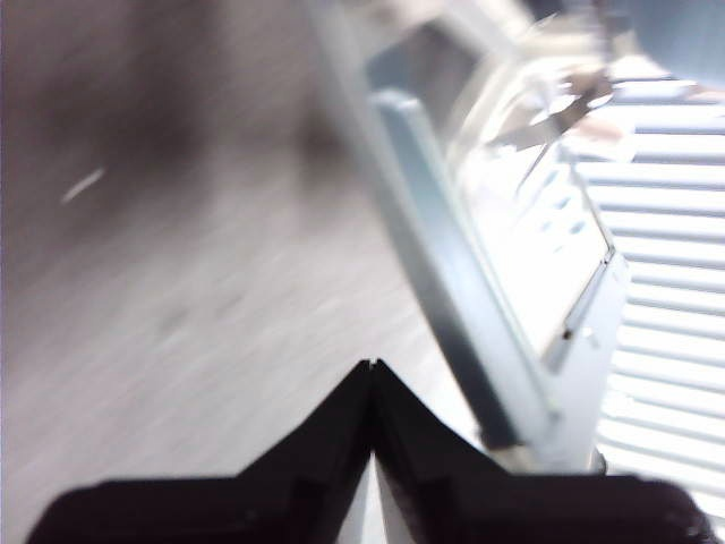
Q1. Which sits in front relative to the camera, the blurred door at pixel <453, 285> or the spot at pixel <273, 313>?
A1. blurred door at pixel <453, 285>

Q2. What's the straight distance from the spot at pixel <114, 266> over to the blurred door at pixel <453, 285>? [centimetres] Digits only.
A2. 9.5

Q3. Distance from camera to the spot at pixel <395, 201>: does it exceed 25 centimeters? Write 1 for yes and 0 for no.
A3. 0

